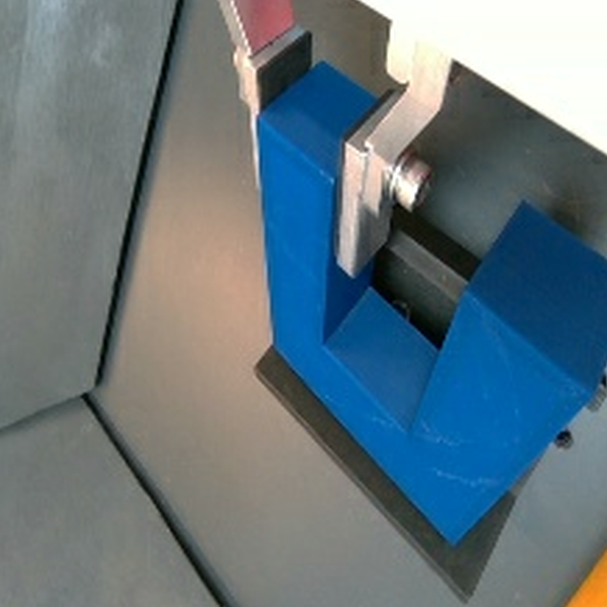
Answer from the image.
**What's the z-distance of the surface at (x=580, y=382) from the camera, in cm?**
About 9.1 centimetres

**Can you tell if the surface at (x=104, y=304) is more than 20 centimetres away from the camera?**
Yep

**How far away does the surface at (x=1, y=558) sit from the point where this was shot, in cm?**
About 31.7 centimetres

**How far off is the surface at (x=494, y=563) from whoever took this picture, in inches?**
About 7.9 inches

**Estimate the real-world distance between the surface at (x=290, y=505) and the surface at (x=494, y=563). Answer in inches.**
About 4.4 inches

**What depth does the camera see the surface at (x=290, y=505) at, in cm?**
About 26.2 centimetres

